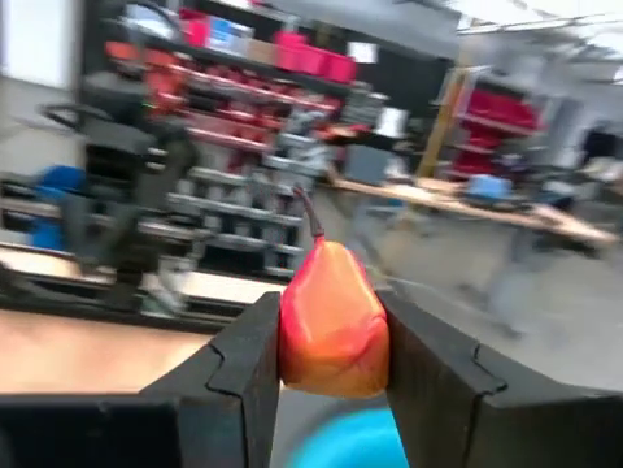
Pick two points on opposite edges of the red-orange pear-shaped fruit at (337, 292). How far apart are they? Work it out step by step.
Actual span ≈ 2.1 cm
Edge pixels: (286, 289), (377, 296)
Span in the image = √((377 - 286)² + (296 - 289)²) = 91 px
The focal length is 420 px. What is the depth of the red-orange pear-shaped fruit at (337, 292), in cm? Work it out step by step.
Distance = focal length × actual span / span in the image = 420 × 2.1 / 91 = 9.7 cm
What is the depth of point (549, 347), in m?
2.66
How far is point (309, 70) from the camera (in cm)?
210.8
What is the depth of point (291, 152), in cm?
222.2
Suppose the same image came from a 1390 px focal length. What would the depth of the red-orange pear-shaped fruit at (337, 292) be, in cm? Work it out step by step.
Distance = focal length × actual span / span in the image = 1390 × 2.1 / 91 = 32.1 cm
